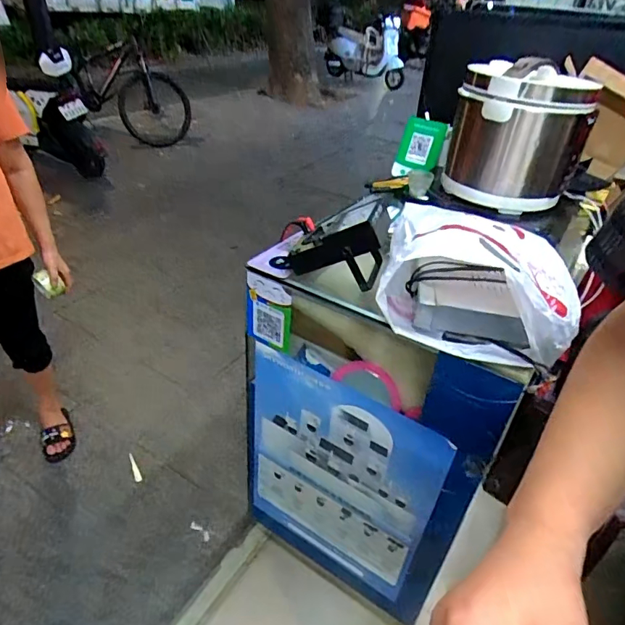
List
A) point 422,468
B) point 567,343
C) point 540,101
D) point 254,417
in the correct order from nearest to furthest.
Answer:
1. point 567,343
2. point 422,468
3. point 540,101
4. point 254,417

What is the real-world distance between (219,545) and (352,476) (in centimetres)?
66.3

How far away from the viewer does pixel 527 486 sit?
0.340 metres

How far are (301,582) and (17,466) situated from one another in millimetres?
1004

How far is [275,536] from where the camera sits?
1.274 meters

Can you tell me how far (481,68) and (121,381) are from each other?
1.549 m

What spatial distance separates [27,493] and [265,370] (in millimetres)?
1038

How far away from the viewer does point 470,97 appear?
95.7 cm

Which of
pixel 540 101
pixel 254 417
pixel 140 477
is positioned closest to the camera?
pixel 540 101

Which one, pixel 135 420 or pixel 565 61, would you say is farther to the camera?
pixel 135 420

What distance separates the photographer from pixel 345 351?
901mm

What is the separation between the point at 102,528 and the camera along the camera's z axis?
1.383m

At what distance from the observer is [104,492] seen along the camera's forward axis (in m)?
1.461

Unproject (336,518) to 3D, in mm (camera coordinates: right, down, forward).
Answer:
(53, 462, 1042)

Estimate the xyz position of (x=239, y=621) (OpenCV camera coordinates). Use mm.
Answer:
(-177, 753, 1129)

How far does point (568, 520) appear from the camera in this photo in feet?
1.038

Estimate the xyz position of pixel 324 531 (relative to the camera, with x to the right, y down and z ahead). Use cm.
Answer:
(2.8, 51.7, 109.6)

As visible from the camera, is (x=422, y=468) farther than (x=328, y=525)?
No

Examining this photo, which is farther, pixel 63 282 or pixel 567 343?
pixel 63 282

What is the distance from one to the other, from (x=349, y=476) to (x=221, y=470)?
0.724 metres

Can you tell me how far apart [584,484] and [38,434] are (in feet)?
5.711

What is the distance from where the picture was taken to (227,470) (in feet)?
5.042

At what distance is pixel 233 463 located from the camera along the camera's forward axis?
155.3 centimetres
